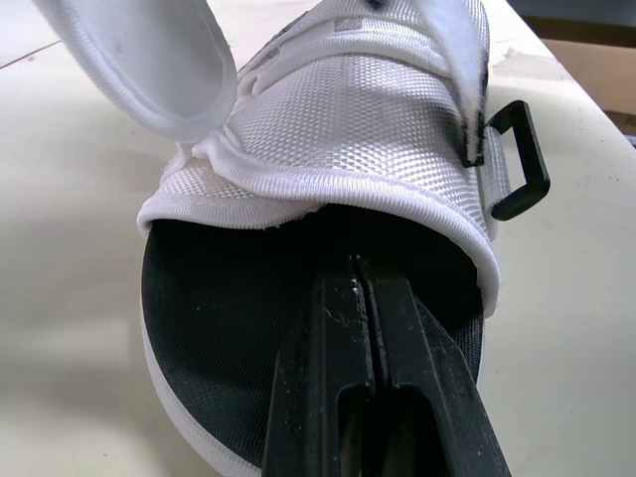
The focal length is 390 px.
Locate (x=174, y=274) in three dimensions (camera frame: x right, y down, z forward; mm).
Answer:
(-38, 10, 103)

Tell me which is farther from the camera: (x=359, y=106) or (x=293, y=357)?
(x=359, y=106)

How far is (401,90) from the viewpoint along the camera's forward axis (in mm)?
103

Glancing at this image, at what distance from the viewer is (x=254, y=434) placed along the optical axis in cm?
8.2

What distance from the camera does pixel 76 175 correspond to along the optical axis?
0.159 metres

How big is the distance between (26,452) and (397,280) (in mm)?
88

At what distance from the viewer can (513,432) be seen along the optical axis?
0.302ft

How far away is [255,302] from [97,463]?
47 mm

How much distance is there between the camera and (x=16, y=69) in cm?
24.1

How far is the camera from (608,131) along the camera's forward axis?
21.9 cm

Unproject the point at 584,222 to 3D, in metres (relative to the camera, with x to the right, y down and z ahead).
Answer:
(0.107, -0.006, 0.156)

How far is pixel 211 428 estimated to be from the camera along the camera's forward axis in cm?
8.5

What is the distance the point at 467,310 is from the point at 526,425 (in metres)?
0.030

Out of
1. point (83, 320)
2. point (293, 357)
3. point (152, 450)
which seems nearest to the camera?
point (293, 357)

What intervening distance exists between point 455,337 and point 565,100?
22.8cm

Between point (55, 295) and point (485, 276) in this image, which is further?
point (55, 295)

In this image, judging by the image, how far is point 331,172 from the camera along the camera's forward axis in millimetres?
80

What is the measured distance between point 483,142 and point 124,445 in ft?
0.371

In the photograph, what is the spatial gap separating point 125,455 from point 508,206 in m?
0.104

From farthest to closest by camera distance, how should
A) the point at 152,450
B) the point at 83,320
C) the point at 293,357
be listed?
the point at 83,320
the point at 152,450
the point at 293,357

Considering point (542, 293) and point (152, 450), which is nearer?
point (152, 450)

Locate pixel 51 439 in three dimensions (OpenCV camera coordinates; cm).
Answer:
(-5.9, 4.5, 8.6)

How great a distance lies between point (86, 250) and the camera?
0.418 ft
